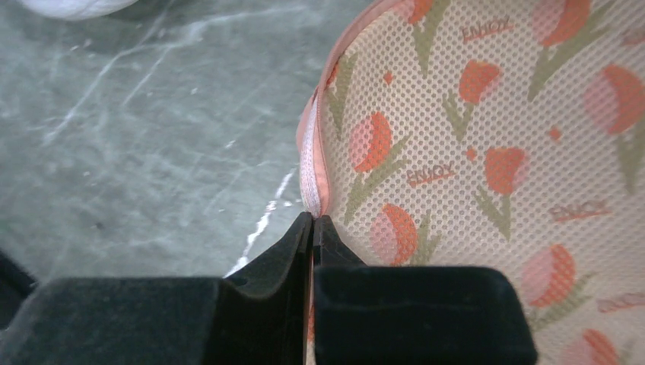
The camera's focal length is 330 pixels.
Between point column 199, row 228 and point column 608, row 263, the nearer to the camera turns out to be point column 608, row 263.
Between point column 214, row 34 and point column 480, row 53, the nearer to the camera turns out to be point column 480, row 53.
Along the camera's viewing axis, point column 437, row 241 is 178 mm out.
